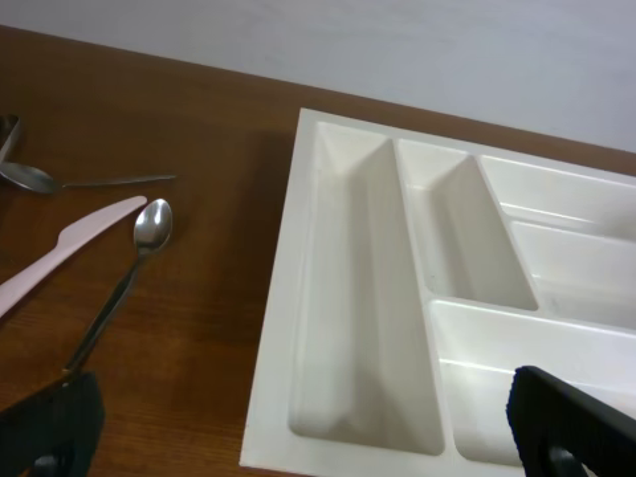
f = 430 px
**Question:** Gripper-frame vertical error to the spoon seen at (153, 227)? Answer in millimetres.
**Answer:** In the gripper frame, the vertical correction needed to align with the spoon seen at (153, 227) is 55 millimetres down.

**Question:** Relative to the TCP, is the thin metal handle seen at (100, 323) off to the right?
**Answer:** no

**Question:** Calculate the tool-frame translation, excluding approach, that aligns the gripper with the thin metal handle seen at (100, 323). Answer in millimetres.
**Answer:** The in-plane displacement from the gripper axis to the thin metal handle seen at (100, 323) amounts to 126 millimetres to the left and 87 millimetres down.

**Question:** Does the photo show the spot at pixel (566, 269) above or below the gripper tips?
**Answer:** The spot at pixel (566, 269) appears above the gripper tips in the photo.

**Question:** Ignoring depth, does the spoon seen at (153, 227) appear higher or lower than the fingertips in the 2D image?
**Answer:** In the 2D image, the spoon seen at (153, 227) appears higher than the fingertips.

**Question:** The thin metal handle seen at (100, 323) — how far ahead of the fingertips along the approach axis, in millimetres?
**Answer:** The forward offset of the thin metal handle seen at (100, 323) from the gripper's fingertips along the approach axis is 138 millimetres.

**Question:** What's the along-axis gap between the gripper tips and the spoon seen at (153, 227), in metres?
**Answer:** The forward distance from the fingertips along the tool axis to the spoon seen at (153, 227) is 0.209 metres.

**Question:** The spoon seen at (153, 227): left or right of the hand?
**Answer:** Relative to the end effector, the spoon seen at (153, 227) falls on the left.

